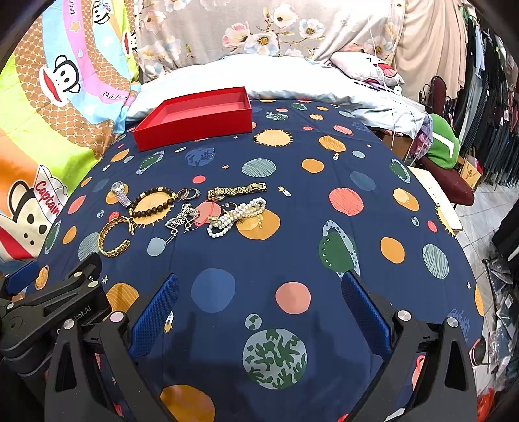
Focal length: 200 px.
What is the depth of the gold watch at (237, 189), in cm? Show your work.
Real size ≈ 7.5 cm
Endpoints: (207, 196), (265, 183)
Apparent size = sqrt((265 - 207)^2 + (196 - 183)^2) = 59 px
Distance from the camera = focal length * real size / apparent size = 200 * 7.5 / 59 = 25.4 cm
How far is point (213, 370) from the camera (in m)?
0.122
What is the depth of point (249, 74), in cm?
70.5
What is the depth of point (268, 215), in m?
0.226
